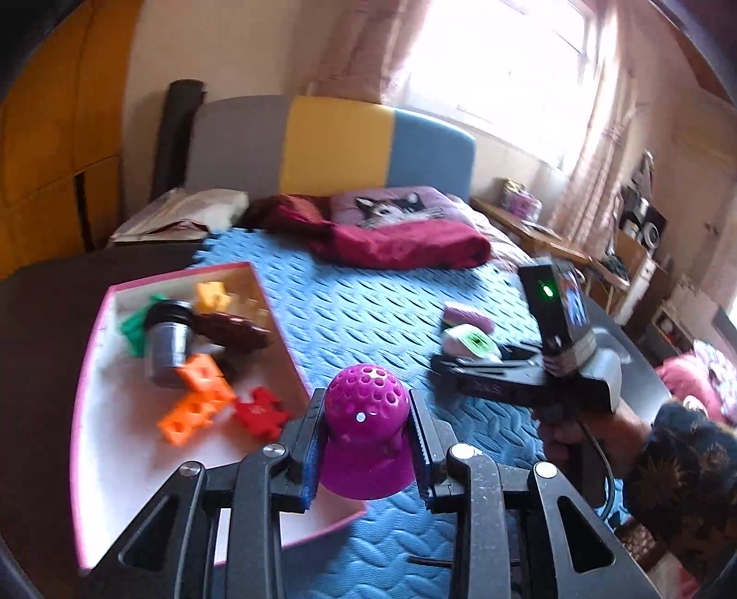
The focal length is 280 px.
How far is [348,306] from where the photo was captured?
1.107 feet

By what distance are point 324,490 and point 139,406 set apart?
0.540 feet

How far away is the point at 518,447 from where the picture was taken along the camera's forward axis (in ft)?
0.710

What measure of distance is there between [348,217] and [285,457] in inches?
31.81

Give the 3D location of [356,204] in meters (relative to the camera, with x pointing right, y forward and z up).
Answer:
(-0.031, 0.828, 0.366)

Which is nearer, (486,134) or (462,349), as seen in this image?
(462,349)

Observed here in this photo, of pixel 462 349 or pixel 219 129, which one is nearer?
pixel 462 349

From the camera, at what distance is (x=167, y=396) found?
0.611ft

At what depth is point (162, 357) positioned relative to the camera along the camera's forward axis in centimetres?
17.2

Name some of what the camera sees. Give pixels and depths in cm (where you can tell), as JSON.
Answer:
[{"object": "grey cup", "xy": [168, 346], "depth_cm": 17.9}, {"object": "magenta perforated dome", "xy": [366, 415], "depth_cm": 9.3}, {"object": "pink tray", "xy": [92, 415]}]

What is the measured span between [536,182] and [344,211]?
4.314 ft

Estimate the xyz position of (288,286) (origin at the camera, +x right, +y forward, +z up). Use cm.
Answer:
(-9.8, 34.6, 4.4)

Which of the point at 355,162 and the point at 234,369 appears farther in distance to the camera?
the point at 355,162

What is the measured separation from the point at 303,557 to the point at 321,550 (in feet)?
0.041

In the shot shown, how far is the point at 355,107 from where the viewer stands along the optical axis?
2.634ft

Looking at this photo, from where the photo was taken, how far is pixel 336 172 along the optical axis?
2.931ft

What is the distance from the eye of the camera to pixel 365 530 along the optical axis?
5.78 inches

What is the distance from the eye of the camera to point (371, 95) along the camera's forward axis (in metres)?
0.823
